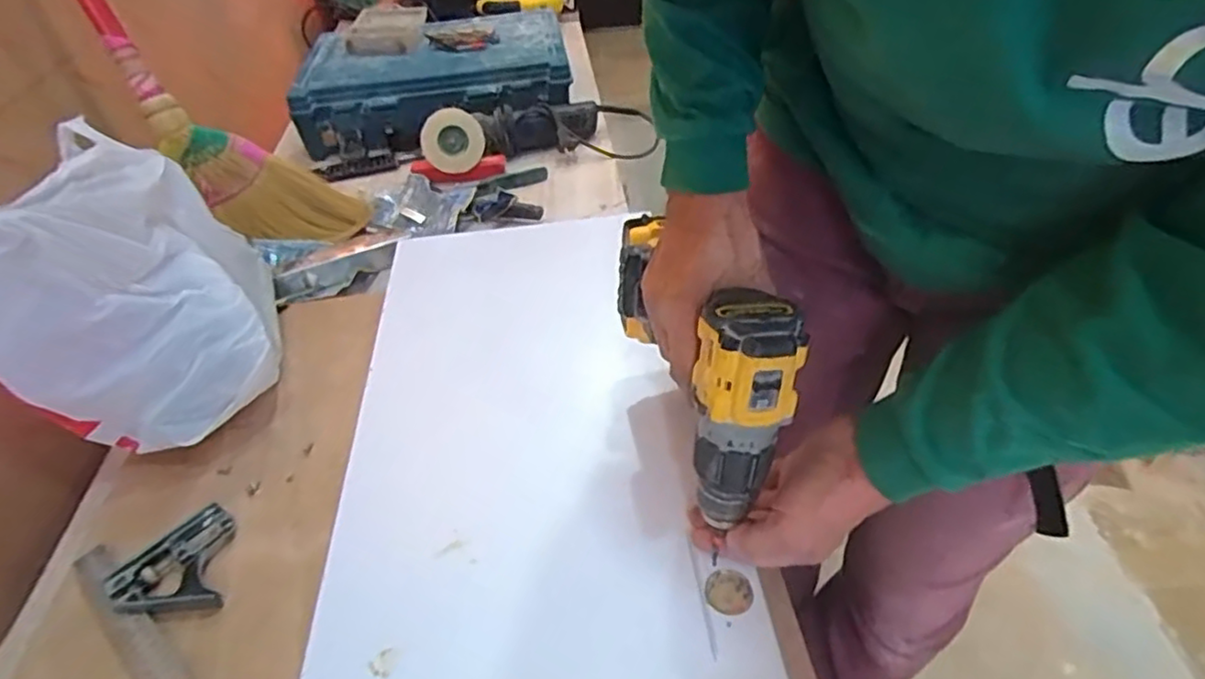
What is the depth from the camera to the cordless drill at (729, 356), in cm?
50.3
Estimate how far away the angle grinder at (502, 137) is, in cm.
108.4
